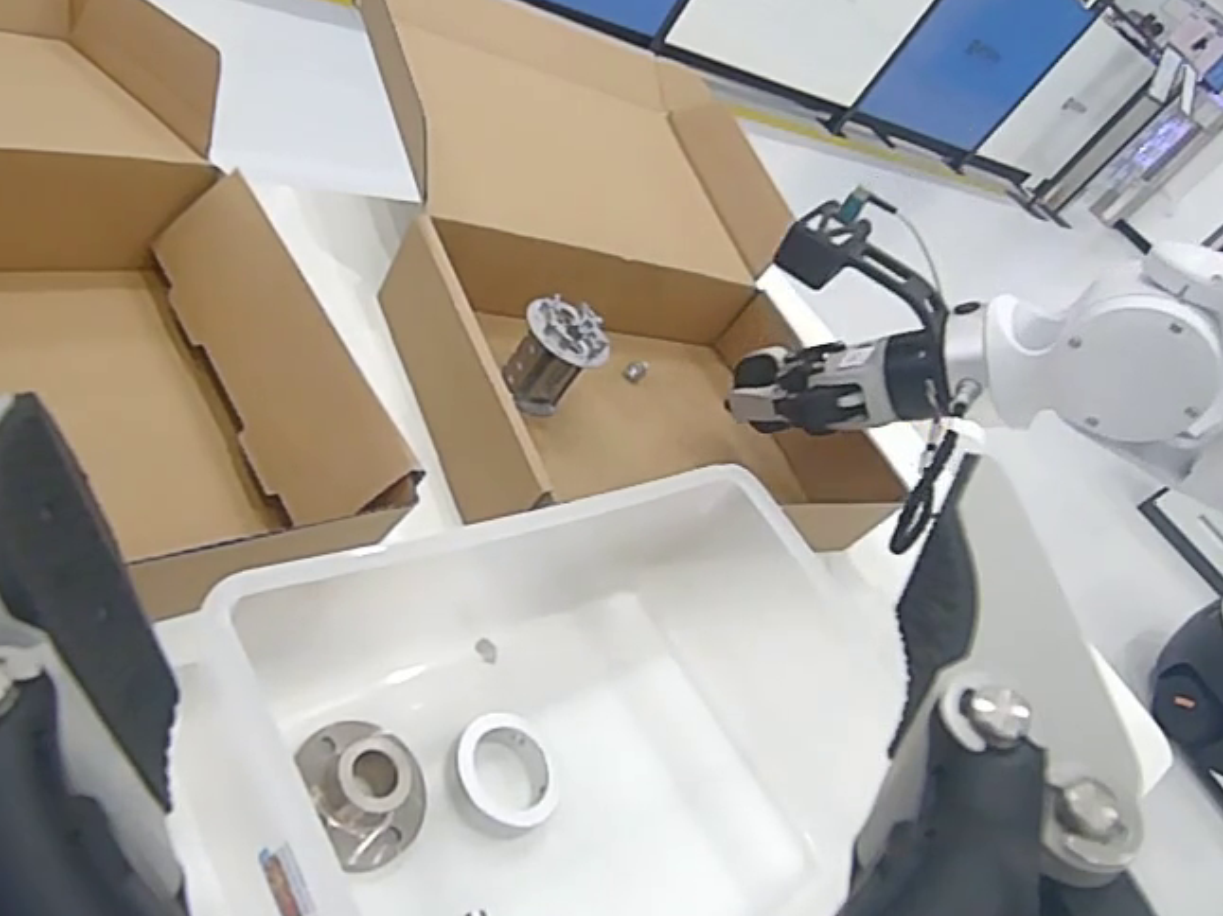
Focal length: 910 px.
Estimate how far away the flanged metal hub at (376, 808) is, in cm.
34.7
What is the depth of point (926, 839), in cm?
7.7
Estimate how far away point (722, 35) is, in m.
2.42
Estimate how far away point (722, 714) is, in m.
0.48
